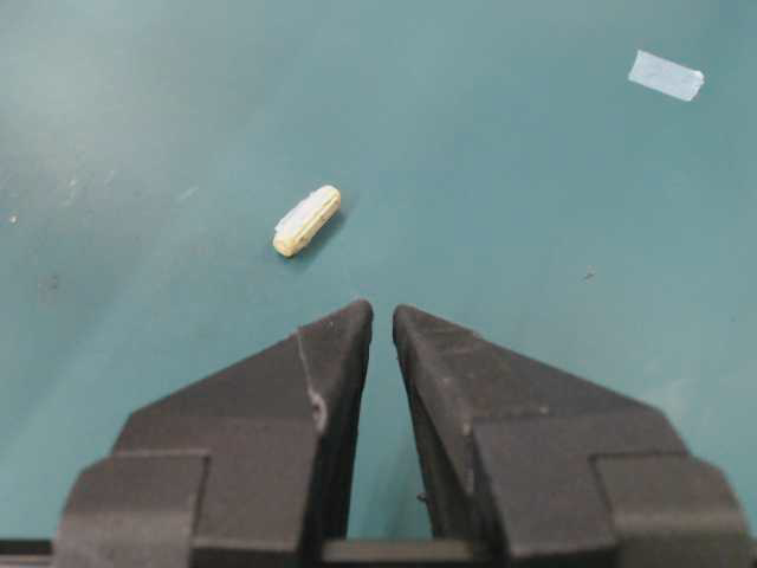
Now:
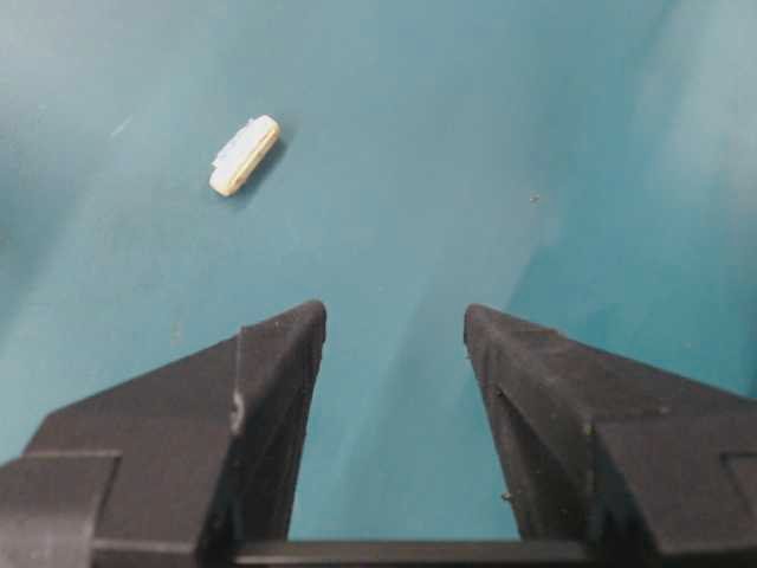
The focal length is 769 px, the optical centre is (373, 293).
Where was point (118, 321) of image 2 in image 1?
[174, 366]
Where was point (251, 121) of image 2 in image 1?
[315, 190]
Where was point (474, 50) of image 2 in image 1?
[522, 144]
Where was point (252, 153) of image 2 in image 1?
[315, 216]
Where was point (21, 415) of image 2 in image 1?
[64, 456]
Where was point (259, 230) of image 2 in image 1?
[320, 288]
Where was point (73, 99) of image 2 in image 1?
[146, 169]
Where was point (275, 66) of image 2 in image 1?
[336, 150]
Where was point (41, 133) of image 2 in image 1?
[113, 195]
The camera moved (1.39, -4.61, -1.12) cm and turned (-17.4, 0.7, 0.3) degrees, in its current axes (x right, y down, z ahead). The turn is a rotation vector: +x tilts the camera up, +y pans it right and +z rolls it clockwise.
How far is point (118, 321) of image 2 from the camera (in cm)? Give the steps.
Same point in image 1: (174, 366)
Lens distortion: small
Corrected for the turn = (174, 366) rotated by (17.4, -0.7, -0.3) degrees = (160, 131)
Parallax in y = 131 − 321 = -190 px
Pixels from centre = 131 − 293 = -162 px
Depth = (focal length × move down − pixels from centre × move ahead) ÷ parallax = (769 × (-4.61) − (-162) × (-1.12)) ÷ (-190) = (-3545.09 − 181.44) ÷ (-190) = -3726.53 ÷ (-190) = 19.6 cm
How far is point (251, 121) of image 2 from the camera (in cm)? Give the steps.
Same point in image 1: (315, 190)
Lens distortion: small
Corrected for the turn = (315, 190) rotated by (17.4, -0.7, -0.3) degrees = (298, -66)
Parallax in y = -66 − 121 = -187 px
Pixels from centre = -66 − 293 = -359 px
Depth = (focal length × move down − pixels from centre × move ahead) ÷ parallax = (769 × (-4.61) − (-359) × (-1.12)) ÷ (-187) = (-3545.09 − 402.08) ÷ (-187) = -3947.17 ÷ (-187) = 21.1 cm
